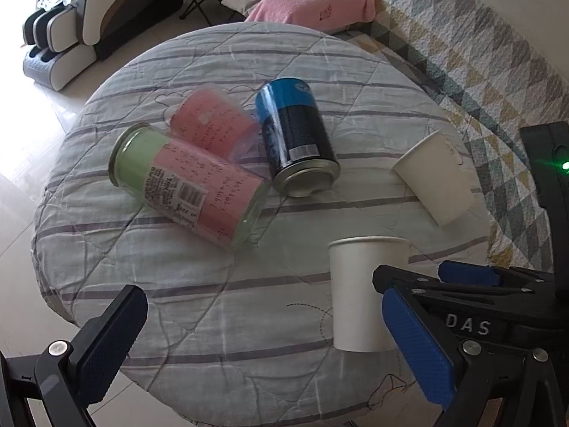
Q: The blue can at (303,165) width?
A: Somewhere near 5.8cm.
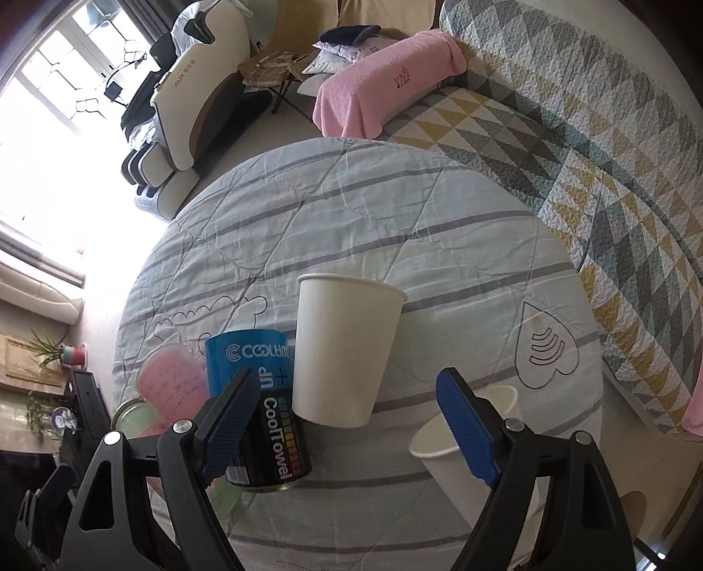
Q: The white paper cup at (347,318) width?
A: Somewhere near 5.8cm.
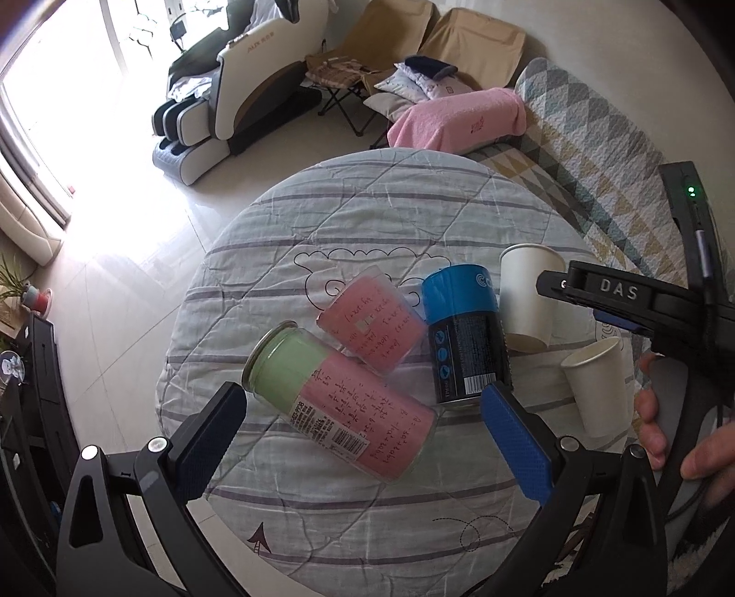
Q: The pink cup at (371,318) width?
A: Somewhere near 6.6cm.
